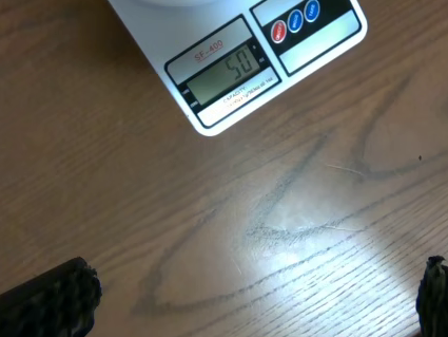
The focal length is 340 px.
Q: Need to know how long the display located at <236, 67> is before moving on. No need to be exact. Answer in a sentence.
A: Along its longest axis, the display located at <236, 67> measures 5 cm.
Q: Could you tell me the width of the display located at <236, 67>? No need to be exact. Answer in a sentence.
A: Edge to edge, the display located at <236, 67> spans 2 cm.
Q: Need depth of the display located at <236, 67> from the camera. No need to be exact. Answer in a sentence.
A: The display located at <236, 67> lies at roughly 25 cm from the camera.
